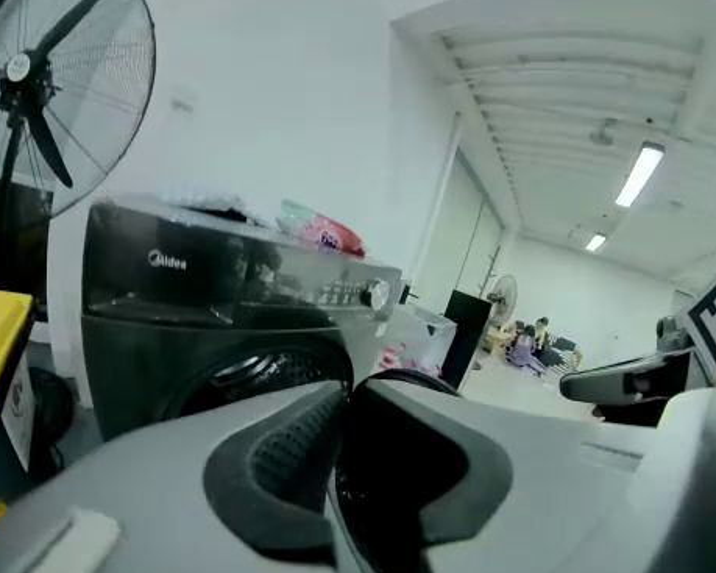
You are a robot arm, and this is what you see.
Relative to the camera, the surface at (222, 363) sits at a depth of 32.3 centimeters.
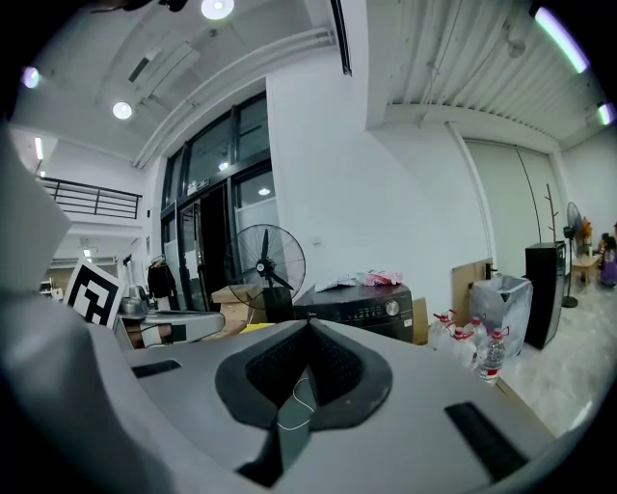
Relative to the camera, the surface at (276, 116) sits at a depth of 158.1 centimeters.
